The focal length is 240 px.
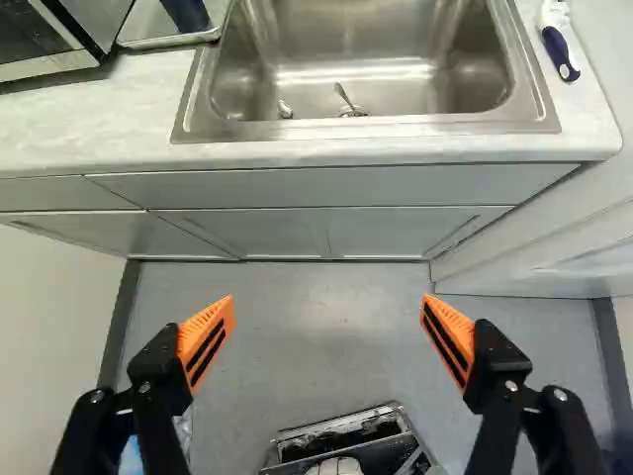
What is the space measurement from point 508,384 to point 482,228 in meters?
0.71

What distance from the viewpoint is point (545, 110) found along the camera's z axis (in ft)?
1.17

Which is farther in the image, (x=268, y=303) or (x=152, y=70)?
(x=268, y=303)

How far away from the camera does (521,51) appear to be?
39.2 centimetres

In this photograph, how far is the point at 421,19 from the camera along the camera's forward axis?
567mm

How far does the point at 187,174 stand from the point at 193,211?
0.615 feet

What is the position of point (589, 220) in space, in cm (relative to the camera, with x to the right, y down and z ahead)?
(46.7, -4.8, 40.5)

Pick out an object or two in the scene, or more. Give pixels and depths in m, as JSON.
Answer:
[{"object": "dark-handled brush", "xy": [561, 49], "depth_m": 0.360}]

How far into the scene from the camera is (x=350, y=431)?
95.0 centimetres

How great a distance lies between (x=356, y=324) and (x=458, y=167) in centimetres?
86.9

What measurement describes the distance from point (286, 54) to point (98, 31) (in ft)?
1.36

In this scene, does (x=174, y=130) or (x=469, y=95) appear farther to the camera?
(x=469, y=95)

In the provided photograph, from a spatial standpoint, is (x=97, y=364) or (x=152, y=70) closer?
(x=152, y=70)

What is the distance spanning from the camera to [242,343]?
43.89 inches

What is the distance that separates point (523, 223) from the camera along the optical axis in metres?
0.55

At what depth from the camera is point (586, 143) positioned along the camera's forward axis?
345 mm

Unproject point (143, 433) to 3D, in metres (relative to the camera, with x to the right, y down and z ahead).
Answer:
(-0.068, 0.070, 0.087)

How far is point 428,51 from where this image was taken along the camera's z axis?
625 millimetres
